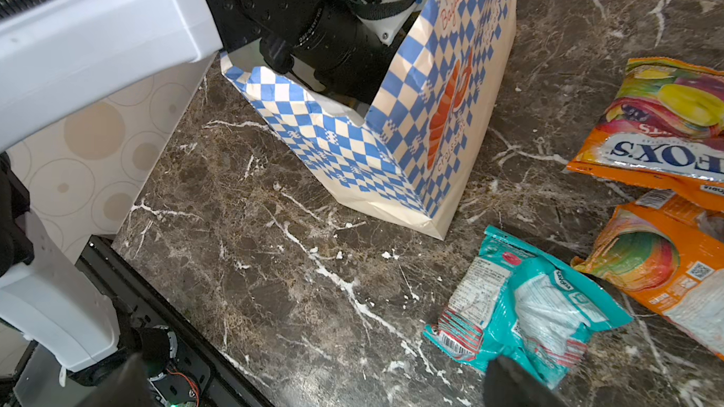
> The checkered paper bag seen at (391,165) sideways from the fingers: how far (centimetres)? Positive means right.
+4.8
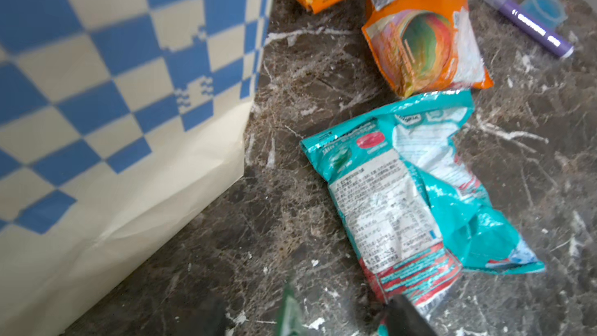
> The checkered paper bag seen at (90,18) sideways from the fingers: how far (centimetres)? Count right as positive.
-3.6
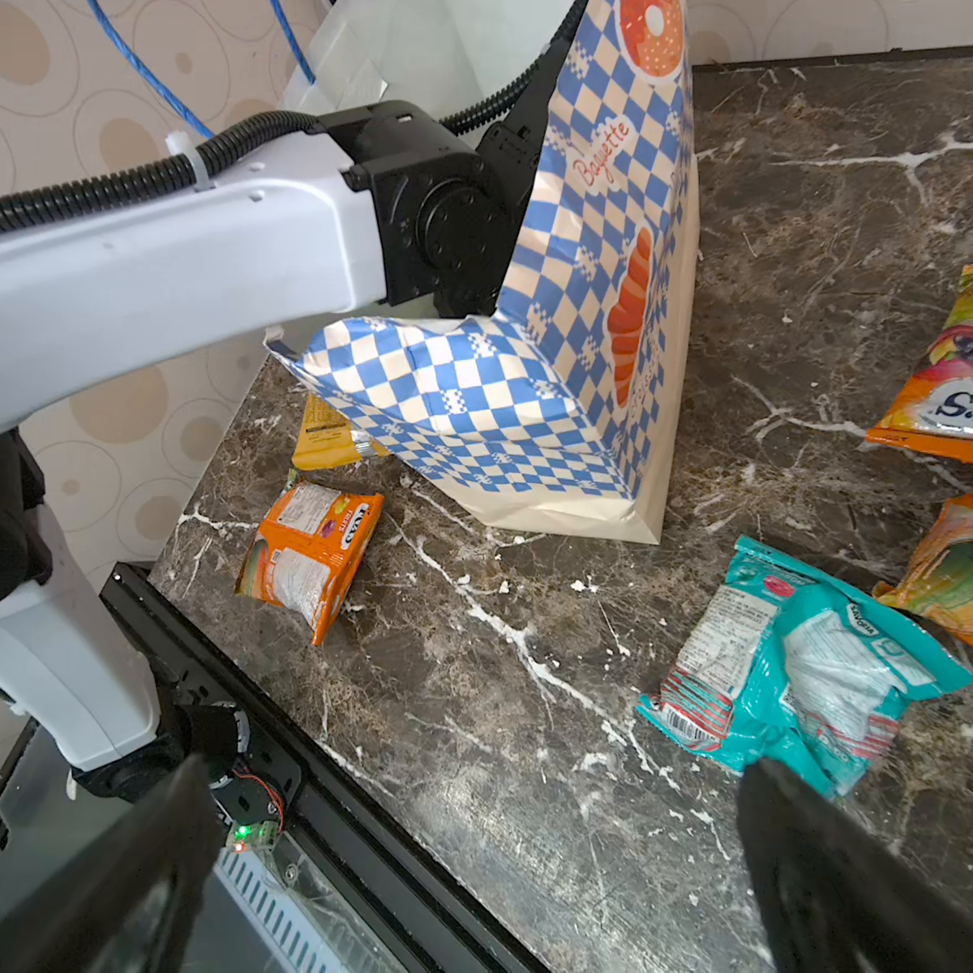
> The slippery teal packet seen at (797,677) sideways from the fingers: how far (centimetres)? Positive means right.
+18.4
